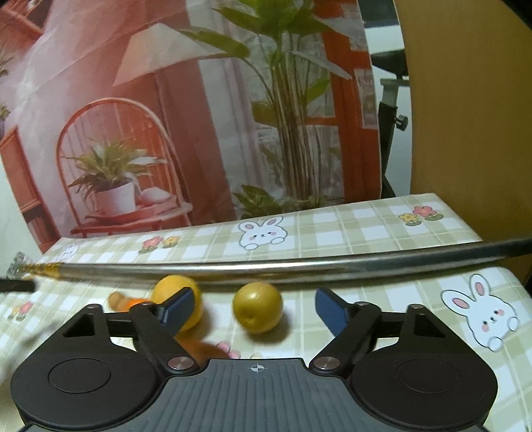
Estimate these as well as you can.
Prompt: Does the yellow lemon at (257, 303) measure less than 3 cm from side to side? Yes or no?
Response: No.

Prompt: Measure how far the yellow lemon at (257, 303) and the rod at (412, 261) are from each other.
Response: Approx. 18.4 cm.

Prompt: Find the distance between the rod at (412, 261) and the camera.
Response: Approx. 24.6 cm.

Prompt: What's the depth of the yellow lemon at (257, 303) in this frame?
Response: Approx. 22.3 cm.

